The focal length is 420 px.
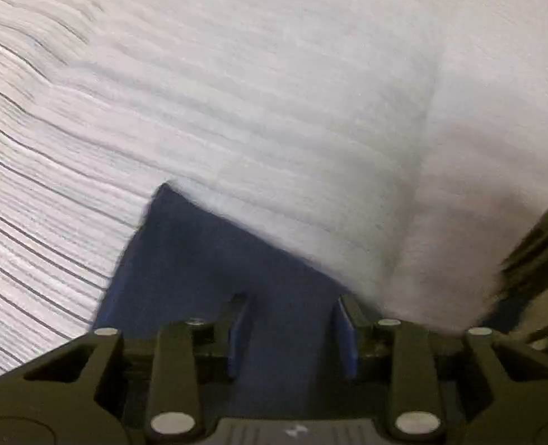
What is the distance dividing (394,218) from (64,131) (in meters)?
0.216

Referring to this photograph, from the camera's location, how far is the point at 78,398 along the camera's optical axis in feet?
0.214

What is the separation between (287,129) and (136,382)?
0.205 metres

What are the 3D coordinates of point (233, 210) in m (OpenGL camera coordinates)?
(-0.023, 0.007, -0.234)

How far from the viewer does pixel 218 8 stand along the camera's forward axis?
0.980 feet

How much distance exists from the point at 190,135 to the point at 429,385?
211 mm

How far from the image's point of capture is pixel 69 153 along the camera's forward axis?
225mm

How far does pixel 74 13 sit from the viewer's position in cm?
26.7

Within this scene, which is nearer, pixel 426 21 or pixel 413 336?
pixel 413 336

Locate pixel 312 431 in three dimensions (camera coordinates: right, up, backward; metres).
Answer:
(0.006, -0.034, -0.061)

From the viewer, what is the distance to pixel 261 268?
225 millimetres

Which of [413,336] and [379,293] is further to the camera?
[379,293]

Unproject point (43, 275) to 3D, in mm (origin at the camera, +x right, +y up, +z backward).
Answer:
(-122, -28, -195)

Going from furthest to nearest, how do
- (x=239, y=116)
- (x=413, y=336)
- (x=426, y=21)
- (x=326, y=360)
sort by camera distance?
(x=426, y=21) → (x=239, y=116) → (x=326, y=360) → (x=413, y=336)

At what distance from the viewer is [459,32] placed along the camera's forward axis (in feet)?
1.206

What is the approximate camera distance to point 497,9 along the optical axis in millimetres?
418

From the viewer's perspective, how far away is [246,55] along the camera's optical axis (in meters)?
0.283

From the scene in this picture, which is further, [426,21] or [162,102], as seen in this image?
[426,21]

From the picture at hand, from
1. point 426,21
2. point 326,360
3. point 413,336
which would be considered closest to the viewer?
point 413,336

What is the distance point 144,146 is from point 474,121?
264 mm

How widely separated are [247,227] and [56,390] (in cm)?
17.0

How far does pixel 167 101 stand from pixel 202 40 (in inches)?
2.52

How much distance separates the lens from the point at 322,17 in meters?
0.320
